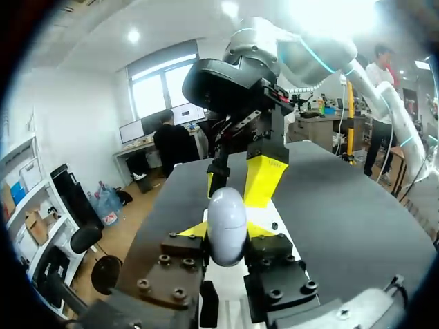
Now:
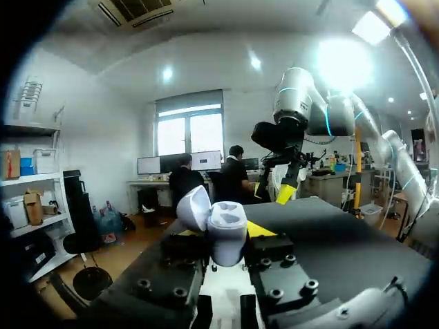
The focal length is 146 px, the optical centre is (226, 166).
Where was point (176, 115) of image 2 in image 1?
[150, 74]
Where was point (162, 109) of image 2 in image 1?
[135, 71]
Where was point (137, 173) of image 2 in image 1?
[121, 143]
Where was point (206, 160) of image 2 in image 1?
[188, 112]
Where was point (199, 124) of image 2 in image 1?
[175, 78]
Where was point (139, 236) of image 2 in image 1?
[138, 204]
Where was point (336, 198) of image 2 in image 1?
[327, 140]
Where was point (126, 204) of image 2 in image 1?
[118, 178]
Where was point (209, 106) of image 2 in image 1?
[184, 57]
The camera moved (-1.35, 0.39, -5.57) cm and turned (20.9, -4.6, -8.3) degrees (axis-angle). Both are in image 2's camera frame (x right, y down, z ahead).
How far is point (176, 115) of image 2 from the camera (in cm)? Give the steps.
Same point in image 1: (150, 74)
Lens distortion: too large to triangulate
Depth ≈ 307.5 cm
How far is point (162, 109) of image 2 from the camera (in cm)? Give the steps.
Same point in image 1: (135, 71)
Lens distortion: too large to triangulate
Depth ≈ 299.3 cm
